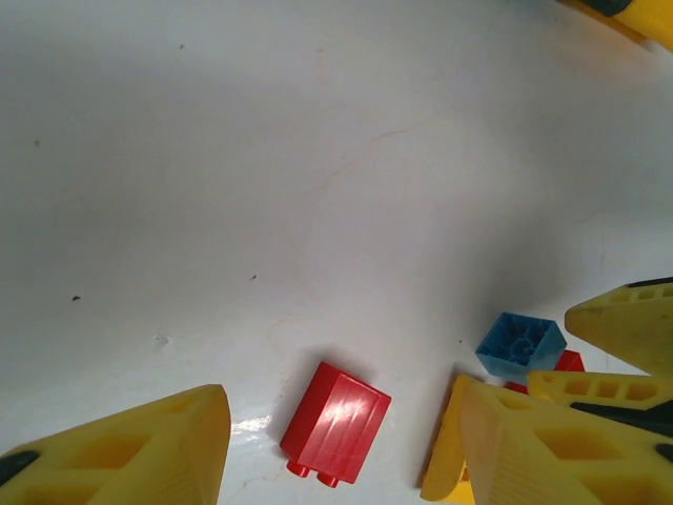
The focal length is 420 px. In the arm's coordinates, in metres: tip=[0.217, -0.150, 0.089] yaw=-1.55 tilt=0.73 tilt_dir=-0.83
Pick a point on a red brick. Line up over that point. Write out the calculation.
Red brick: pixel (334, 423)
Where the gripper would land: (234, 347)
Gap right in the picture ≈ 0.034 m
Gap up in the picture ≈ -0.033 m
Picture right, in the arm's axes = (cos(yaw), sin(yaw)) = (cos(-1.55), sin(-1.55)) = (0.021, -1.000)
Picture up, in the arm's axes = (-sin(yaw), cos(yaw)) = (1.000, 0.021)
Move = gap right × picture right + gap up × picture up = 0.034 × (0.021, -1.000) + (-0.033) × (1.000, 0.021) = (-0.032, -0.035) m
Goal = tip + move = (0.217, -0.150) + (-0.032, -0.035) = (0.185, -0.185) m
Distance to move = √((-0.032)² + (-0.035)²) = 0.047 m
Lined up before moving (within 0.02 m)? 0.047 ≥ 0.02, so no
